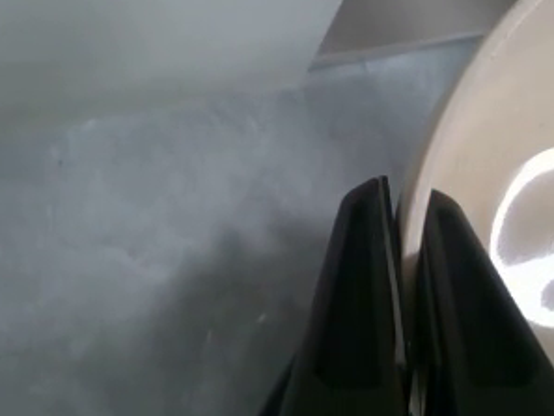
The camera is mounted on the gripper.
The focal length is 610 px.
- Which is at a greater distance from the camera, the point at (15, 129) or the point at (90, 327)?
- My answer is the point at (90, 327).
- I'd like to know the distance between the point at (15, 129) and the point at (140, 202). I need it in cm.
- They're about 17.6cm apart.
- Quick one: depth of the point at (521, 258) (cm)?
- 16.3cm.
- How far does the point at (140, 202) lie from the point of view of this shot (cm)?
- I'd estimate 78.4cm.
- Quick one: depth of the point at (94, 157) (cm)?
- Close to 78.1cm.
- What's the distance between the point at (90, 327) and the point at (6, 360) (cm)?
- That's roughly 9.7cm.
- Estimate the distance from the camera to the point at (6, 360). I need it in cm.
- The camera is 73.7cm from the point at (6, 360).
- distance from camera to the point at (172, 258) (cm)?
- Roughly 78.1cm.
